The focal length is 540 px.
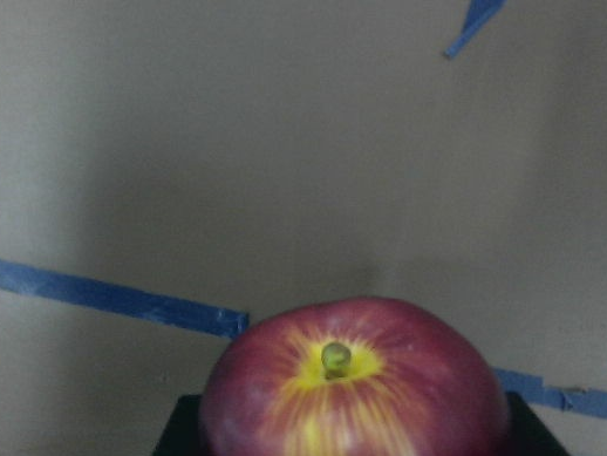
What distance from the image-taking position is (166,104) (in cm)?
16.7

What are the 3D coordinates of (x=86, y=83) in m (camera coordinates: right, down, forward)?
(-0.067, -0.044, 0.166)

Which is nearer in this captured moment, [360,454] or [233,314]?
[360,454]

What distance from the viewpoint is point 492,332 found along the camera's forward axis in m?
0.179

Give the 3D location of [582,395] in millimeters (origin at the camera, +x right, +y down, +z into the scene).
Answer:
(94, 56, 182)

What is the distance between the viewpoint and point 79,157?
0.171 metres

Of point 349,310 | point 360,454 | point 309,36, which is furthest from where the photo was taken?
point 309,36

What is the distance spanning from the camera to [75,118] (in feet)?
0.553

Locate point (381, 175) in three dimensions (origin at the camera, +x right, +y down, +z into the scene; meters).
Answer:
(0.024, -0.017, 0.170)

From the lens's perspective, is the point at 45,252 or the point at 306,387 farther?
the point at 45,252

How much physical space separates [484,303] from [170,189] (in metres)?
0.108

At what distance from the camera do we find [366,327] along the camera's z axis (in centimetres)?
12.5

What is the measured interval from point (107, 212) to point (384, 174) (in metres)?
0.089

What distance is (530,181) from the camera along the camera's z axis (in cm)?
16.9

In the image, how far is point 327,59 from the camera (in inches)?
6.43

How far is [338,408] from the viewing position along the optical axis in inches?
4.34

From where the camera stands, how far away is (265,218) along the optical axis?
173 mm

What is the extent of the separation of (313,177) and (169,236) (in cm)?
5.0

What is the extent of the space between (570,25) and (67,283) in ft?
0.577

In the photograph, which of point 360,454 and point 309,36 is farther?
point 309,36

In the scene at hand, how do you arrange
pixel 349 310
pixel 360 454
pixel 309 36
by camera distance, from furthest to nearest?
pixel 309 36
pixel 349 310
pixel 360 454

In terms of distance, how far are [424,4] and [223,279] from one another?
0.105 meters
